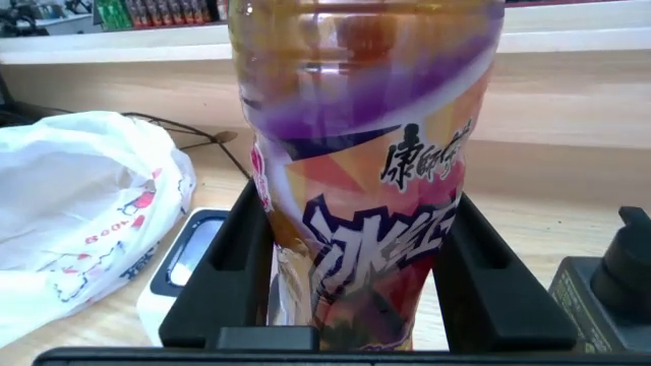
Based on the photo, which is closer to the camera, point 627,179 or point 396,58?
point 396,58

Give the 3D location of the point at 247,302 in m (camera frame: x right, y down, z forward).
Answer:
(-0.017, 0.026, 0.073)

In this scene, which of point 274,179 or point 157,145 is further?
point 157,145

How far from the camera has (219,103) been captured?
2.050ft

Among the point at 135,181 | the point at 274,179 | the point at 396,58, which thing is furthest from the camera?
the point at 135,181

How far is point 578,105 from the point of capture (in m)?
0.43

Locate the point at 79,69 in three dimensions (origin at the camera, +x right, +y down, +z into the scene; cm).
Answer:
(-50.1, -23.5, 67.6)

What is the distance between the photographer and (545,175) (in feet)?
1.38

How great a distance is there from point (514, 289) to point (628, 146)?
0.52 meters

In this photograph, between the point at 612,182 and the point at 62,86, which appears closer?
the point at 612,182

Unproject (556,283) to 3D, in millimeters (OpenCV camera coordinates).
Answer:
(148, 63, 210)

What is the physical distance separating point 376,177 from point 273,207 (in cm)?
3.0

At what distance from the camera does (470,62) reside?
62 millimetres

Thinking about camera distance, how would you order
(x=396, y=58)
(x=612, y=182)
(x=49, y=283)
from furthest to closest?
(x=612, y=182)
(x=49, y=283)
(x=396, y=58)

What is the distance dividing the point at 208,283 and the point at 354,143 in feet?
0.15

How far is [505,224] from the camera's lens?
368 millimetres

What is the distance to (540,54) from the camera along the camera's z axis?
40.2cm

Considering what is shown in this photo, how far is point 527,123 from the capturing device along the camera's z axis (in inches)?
18.13

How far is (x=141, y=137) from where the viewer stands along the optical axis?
46.8 centimetres

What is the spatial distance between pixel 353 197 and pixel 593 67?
473 mm

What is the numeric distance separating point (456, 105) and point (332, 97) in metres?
0.03

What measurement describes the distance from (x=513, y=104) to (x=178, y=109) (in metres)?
0.59

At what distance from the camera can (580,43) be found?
0.31m
